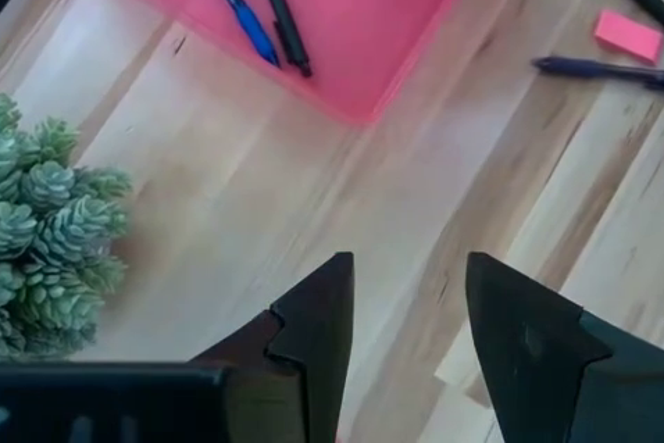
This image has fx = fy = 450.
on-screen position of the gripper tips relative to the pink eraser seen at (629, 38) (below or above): below
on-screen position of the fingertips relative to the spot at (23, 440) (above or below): above
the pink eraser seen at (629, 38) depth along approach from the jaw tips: 23.3 centimetres
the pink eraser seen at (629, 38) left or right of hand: right
